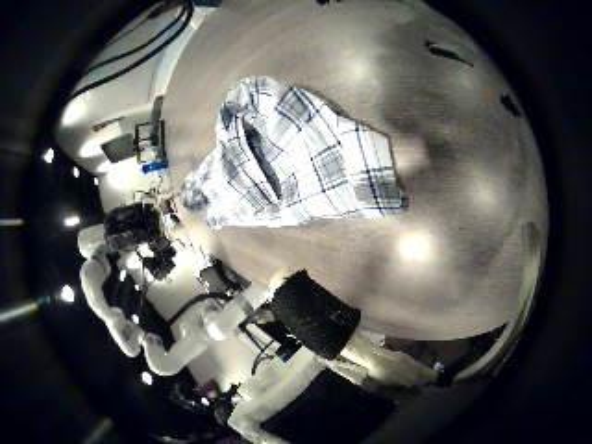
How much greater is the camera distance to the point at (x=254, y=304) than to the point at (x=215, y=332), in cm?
~14.1 centimeters
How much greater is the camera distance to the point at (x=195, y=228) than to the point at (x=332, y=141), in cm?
~66.1 centimeters
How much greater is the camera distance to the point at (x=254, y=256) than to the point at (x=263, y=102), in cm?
~25.8 centimeters
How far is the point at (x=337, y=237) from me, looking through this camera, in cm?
~19.6 centimeters
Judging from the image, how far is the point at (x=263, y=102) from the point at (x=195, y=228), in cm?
~88.5 centimeters
